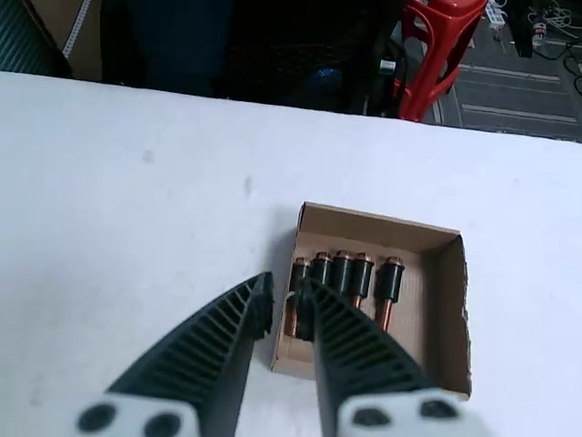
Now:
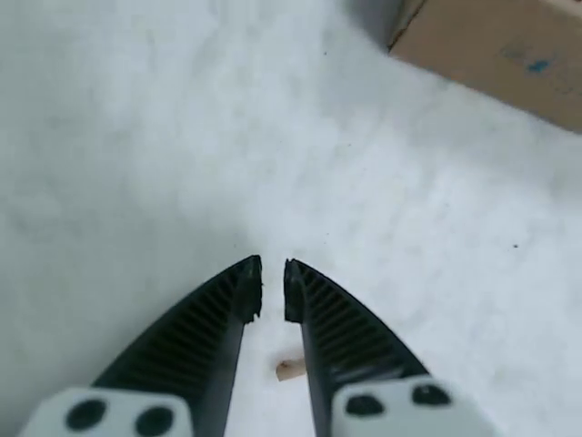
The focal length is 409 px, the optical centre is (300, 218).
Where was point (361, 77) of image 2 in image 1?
[252, 379]
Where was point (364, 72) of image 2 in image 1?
[253, 376]
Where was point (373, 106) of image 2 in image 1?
[260, 393]
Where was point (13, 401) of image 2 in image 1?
out of view
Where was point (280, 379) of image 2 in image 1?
out of view
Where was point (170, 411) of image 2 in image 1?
on the gripper
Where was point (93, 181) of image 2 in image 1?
out of view
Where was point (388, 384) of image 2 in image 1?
on the gripper
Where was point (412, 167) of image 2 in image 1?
[283, 420]
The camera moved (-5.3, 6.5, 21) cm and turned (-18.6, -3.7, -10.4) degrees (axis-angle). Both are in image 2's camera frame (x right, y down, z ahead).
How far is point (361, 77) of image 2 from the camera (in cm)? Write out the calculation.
Same point in image 1: (252, 379)
Lens distortion: small
Corrected for the turn = (252, 379) rotated by (18.6, 3.7, 10.4) degrees = (266, 231)
Shift in y = 231 − 77 = 154 px
Pixels from centre = 231 − 218 = 13 px
Depth = (focal length × move down − pixels from centre × move ahead) ÷ shift = (409 × 6.5 − 13 × 21) ÷ 154 = (2658.5 − 273) ÷ 154 = 2385.5 ÷ 154 = 15.5 cm
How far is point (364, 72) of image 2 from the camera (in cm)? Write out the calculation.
Same point in image 1: (253, 376)
Lens distortion: small
Corrected for the turn = (253, 376) rotated by (18.6, 3.7, 10.4) degrees = (268, 228)
Shift in y = 228 − 72 = 156 px
Pixels from centre = 228 − 218 = 10 px
Depth = (focal length × move down − pixels from centre × move ahead) ÷ shift = (409 × 6.5 − 10 × 21) ÷ 156 = (2658.5 − 210) ÷ 156 = 2448.5 ÷ 156 = 15.7 cm
